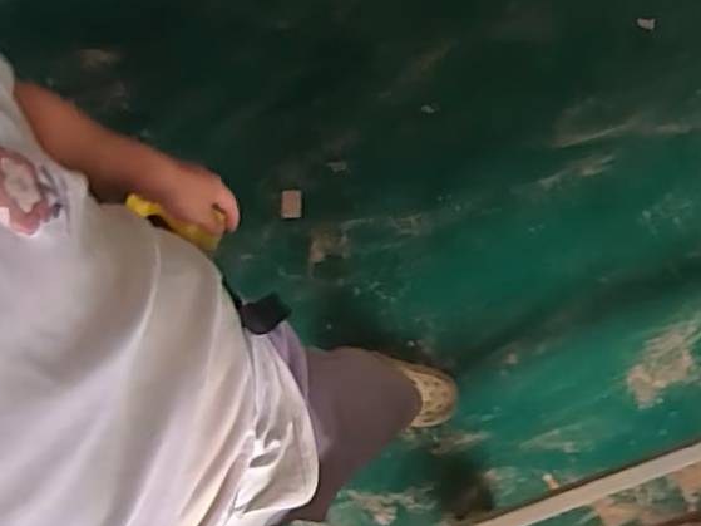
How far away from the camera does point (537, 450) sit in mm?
1467

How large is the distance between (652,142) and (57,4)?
1.370m

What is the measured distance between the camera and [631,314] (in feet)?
4.928

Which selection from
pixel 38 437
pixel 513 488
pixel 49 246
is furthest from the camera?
pixel 513 488

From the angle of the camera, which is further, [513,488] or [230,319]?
[513,488]

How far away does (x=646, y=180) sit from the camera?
1.537 m

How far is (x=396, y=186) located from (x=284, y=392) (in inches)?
37.59

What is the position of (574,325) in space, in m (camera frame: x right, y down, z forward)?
(0.477, 0.133, 1.498)

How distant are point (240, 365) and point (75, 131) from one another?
9.41 inches

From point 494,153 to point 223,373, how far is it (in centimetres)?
116.6

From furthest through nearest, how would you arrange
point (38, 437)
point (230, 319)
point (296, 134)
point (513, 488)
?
point (296, 134), point (513, 488), point (230, 319), point (38, 437)

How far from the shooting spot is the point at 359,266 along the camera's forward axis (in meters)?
1.555

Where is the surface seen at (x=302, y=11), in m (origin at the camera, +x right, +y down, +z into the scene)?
(-0.108, -0.574, 1.630)

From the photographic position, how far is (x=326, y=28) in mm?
1626

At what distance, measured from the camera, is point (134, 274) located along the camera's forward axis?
456 mm

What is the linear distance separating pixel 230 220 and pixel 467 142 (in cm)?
83.6

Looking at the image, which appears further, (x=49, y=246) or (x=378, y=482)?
(x=378, y=482)

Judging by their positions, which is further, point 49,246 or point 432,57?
point 432,57

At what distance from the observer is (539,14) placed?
5.221 feet

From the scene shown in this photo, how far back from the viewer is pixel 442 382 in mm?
1440

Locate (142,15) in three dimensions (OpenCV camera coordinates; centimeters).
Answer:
(-47.0, -56.0, 163.5)

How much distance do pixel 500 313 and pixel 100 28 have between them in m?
1.097

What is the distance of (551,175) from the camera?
1.554 m
